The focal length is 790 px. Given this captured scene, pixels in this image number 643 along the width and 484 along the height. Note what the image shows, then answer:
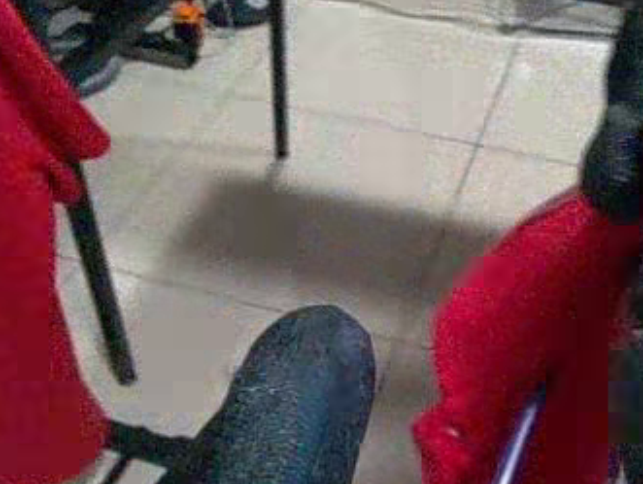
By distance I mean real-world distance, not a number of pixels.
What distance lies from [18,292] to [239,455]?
733 millimetres

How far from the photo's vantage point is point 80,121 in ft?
2.319

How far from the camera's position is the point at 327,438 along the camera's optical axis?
74 mm

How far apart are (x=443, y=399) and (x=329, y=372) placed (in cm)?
10.8

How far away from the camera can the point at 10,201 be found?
697 mm

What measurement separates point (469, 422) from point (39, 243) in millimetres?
621

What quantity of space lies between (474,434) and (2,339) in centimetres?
69.2

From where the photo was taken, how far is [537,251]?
163mm

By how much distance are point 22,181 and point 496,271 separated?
594mm

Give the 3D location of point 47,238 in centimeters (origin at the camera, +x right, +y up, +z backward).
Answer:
(-23.9, 0.2, -73.5)

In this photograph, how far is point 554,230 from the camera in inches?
6.28

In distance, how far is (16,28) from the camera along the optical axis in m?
0.643

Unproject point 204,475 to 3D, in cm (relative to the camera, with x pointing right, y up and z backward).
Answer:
(-1.0, -2.0, -6.7)

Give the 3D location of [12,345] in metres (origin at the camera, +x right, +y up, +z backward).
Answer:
(-0.292, -0.100, -0.791)

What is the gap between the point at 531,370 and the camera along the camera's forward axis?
0.168 metres

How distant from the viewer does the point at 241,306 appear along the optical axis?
1276 mm

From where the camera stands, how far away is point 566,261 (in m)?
0.155
